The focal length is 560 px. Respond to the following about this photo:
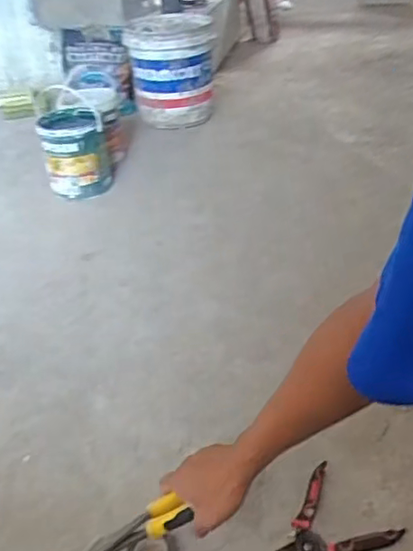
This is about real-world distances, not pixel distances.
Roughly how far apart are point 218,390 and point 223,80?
1565mm

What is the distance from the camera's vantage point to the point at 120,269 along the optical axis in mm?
1220

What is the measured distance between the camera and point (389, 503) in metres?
0.764

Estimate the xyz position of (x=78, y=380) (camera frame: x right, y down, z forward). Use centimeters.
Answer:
(-22.1, 18.0, 98.8)

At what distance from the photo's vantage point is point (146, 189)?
1603mm

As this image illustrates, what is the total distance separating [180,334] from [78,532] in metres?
0.377

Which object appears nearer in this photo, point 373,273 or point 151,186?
point 373,273

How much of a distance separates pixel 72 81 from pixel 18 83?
11.20 inches

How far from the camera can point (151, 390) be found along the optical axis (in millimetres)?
945

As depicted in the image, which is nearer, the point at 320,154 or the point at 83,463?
the point at 83,463

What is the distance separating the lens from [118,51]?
6.042ft

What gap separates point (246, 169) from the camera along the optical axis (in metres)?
1.634

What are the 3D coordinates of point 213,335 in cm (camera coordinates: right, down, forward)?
(1.2, 10.8, 103.4)

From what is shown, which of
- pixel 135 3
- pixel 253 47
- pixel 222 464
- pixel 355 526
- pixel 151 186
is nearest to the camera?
pixel 222 464

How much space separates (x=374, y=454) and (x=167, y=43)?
134.3 cm

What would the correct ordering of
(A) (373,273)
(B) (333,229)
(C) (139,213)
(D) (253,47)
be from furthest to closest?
1. (D) (253,47)
2. (C) (139,213)
3. (B) (333,229)
4. (A) (373,273)

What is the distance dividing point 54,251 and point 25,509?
25.07 inches

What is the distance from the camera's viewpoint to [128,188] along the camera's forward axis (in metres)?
1.553

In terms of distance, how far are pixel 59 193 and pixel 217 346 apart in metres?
0.701

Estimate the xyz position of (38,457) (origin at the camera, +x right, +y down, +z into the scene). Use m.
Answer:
(-0.253, 0.273, 0.864)

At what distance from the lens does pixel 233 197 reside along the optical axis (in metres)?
1.499

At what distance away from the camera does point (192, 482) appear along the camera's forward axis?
0.631 meters

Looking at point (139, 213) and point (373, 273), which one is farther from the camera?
point (139, 213)
